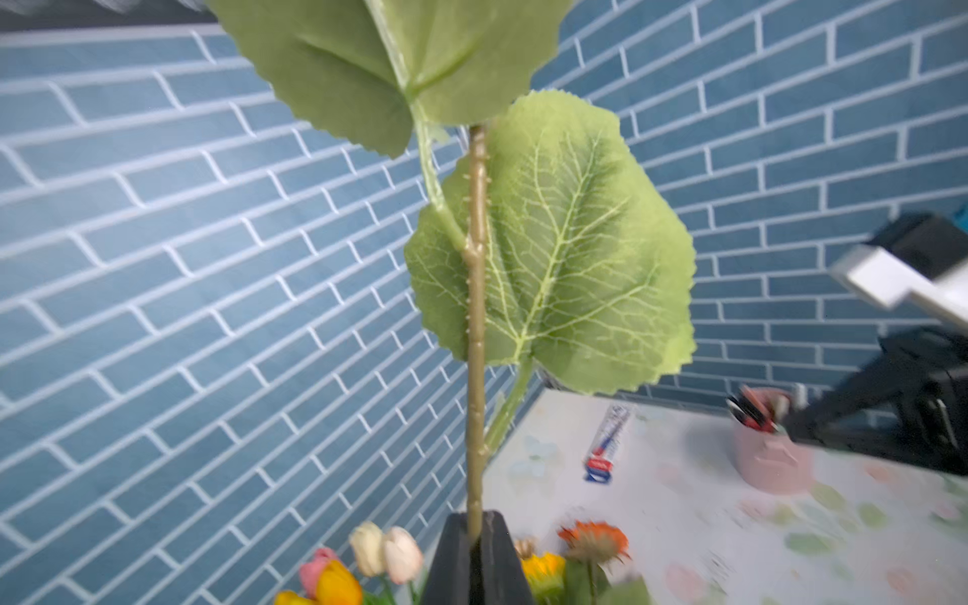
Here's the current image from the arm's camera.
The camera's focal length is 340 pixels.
Prompt: Suppose the lens is sharp at the distance of the orange sunflower located at (596, 540). Is the stem located at (475, 463) blurry from being behind the focus or in front of the focus? Answer in JSON.
Response: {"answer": "in front of the focus"}

Prompt: With depth measured from the camera, does `depth(the pink pen cup located at (774, 463)) < depth(the broad serrated leaf located at (590, 248))` hold? Answer in JSON.
Response: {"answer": "no"}

Prompt: Cutting a taut straight cable from the camera to each object, which object, the broad serrated leaf located at (590, 248) or the orange sunflower located at (596, 540), gets the longer cable? Answer in JSON.
Response: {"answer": "the orange sunflower"}

Prompt: If the broad serrated leaf located at (590, 248) were in the middle of the frame, which direction, right or left, would the camera turn to put the pink pen cup located at (774, 463) there instead? Answer in JSON.
Response: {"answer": "right"}

Prompt: If the pink pen cup located at (774, 463) tows the broad serrated leaf located at (590, 248) behind it, which way is the pair heading in the image, right or left? Answer in JSON.
Response: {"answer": "right"}

Prompt: If they were matching objects, which would take up fewer pixels in this wrist-camera shot, the pink pen cup located at (774, 463) or the stem located at (475, 463)? Answer in JSON.
Response: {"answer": "the pink pen cup"}

